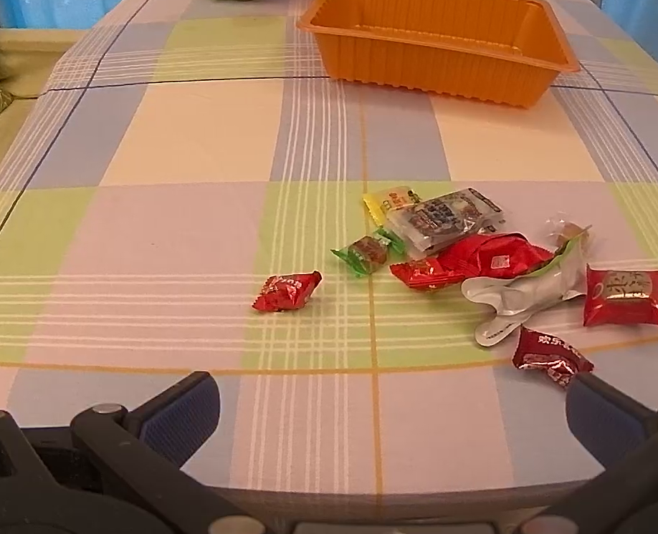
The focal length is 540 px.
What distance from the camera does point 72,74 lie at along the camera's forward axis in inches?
21.56

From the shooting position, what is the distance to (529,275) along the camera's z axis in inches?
12.57

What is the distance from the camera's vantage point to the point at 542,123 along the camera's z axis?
49.2 centimetres

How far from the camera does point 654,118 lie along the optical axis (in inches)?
20.28

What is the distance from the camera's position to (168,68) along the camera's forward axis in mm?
554

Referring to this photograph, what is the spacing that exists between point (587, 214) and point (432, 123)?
6.67 inches

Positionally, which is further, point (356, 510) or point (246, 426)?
point (246, 426)

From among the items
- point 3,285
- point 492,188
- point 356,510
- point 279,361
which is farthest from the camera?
point 492,188

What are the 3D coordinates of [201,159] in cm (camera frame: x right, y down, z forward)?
(-11.0, -9.0, 44.1)

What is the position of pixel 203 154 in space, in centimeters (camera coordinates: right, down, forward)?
(-11.0, -9.6, 44.7)

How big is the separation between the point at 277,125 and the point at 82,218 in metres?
0.19

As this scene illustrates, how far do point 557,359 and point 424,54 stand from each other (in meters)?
0.31

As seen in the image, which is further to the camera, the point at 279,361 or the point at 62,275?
the point at 62,275

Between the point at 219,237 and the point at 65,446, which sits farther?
the point at 219,237

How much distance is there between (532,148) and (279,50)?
12.22 inches

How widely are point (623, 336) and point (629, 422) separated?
0.26m

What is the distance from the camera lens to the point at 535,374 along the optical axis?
0.985 feet

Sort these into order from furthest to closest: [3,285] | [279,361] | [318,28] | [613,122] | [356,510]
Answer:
[613,122], [318,28], [3,285], [279,361], [356,510]

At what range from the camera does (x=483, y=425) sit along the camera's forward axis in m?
0.28

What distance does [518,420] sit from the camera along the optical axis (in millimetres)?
280

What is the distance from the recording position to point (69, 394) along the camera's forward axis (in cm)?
28.8

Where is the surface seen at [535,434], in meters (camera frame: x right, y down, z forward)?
(0.113, 0.095, 0.273)

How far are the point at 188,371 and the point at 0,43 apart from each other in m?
1.27
